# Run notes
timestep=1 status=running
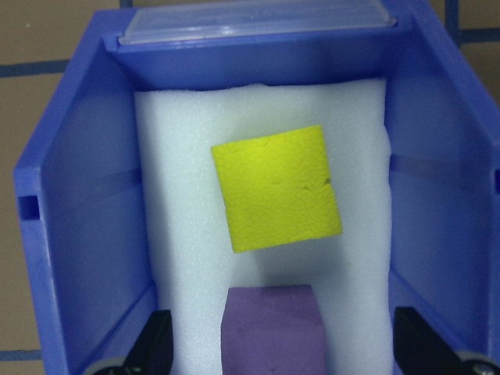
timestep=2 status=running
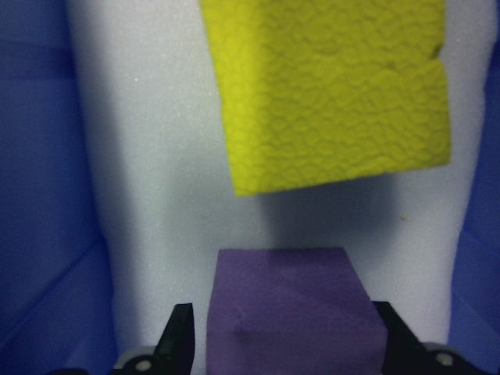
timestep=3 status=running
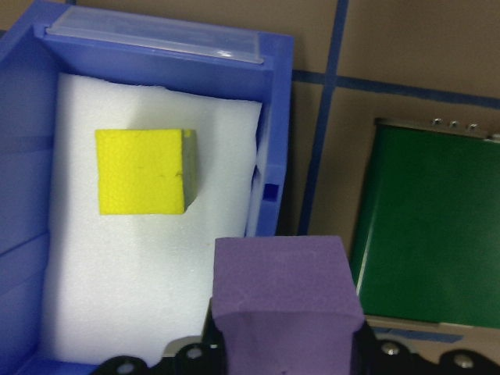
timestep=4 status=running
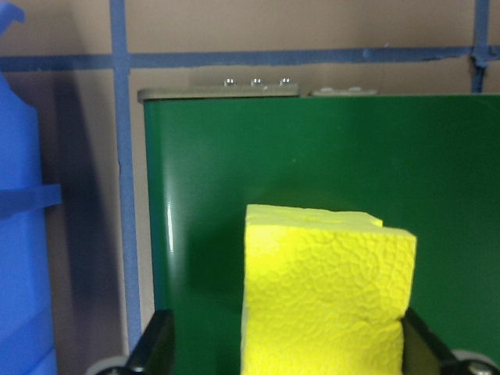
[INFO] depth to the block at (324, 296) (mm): 131
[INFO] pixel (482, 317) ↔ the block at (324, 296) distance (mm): 112
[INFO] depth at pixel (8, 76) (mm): 244
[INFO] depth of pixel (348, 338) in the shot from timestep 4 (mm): 131
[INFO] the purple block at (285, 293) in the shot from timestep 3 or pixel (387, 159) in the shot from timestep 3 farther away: pixel (387, 159) in the shot from timestep 3
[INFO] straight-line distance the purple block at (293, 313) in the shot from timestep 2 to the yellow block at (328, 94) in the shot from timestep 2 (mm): 73
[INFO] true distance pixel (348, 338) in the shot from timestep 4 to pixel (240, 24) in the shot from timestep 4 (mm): 202
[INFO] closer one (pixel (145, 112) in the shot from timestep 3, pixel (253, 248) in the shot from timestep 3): pixel (253, 248) in the shot from timestep 3
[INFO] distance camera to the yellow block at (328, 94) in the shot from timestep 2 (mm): 92
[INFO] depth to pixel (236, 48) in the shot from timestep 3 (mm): 267
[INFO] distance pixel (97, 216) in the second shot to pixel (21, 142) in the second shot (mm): 56
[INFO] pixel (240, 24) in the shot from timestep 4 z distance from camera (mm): 241
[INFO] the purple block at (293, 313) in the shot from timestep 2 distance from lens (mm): 121
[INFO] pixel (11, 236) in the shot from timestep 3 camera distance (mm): 271
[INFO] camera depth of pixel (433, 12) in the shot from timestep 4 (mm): 240
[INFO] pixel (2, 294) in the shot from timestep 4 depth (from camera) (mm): 198
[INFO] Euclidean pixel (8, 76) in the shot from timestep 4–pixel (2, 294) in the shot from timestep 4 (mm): 145
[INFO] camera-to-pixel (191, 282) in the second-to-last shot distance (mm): 327
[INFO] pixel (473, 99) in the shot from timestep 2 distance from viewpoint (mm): 152
